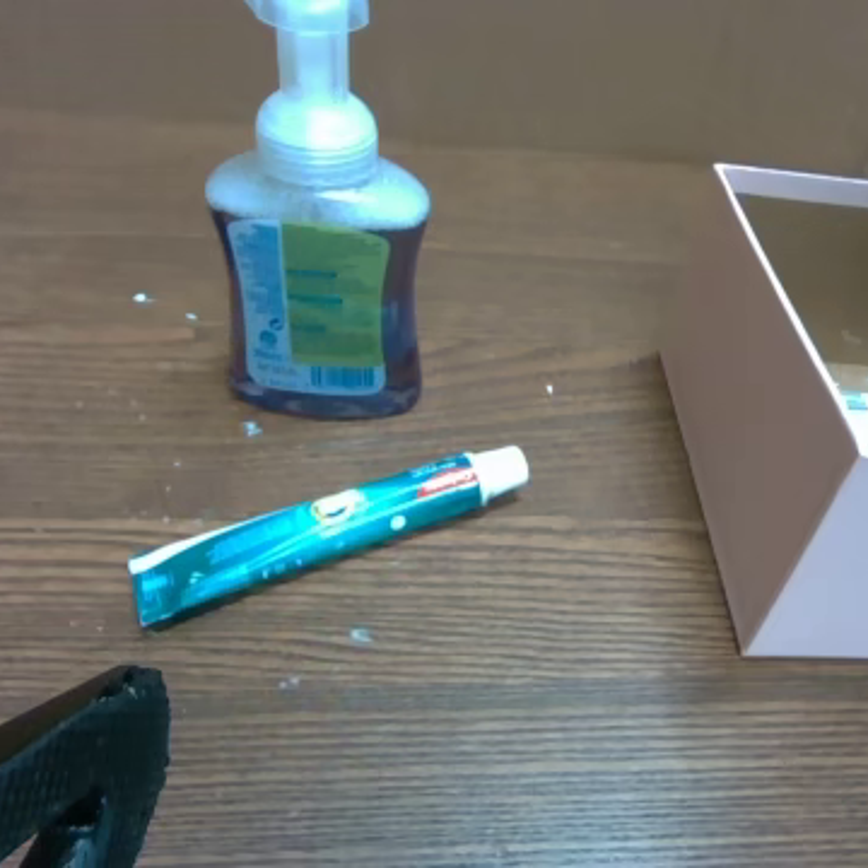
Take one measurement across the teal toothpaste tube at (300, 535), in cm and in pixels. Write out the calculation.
Real size ≈ 14.5 cm
Edges: (136, 595), (521, 455)
Size in pixels = √((521 − 136)² + (595 − 455)²) = 410 px
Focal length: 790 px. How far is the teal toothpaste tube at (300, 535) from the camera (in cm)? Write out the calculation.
Distance = focal length × real size / size in pixels = 790 × 14.5 / 410 = 27.9 cm
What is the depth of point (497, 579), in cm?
29.1
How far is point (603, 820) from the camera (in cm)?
23.1
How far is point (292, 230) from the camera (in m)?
0.281
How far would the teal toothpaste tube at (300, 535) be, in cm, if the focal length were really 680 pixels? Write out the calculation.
Distance = focal length × real size / size in pixels = 680 × 14.5 / 410 = 24.0 cm
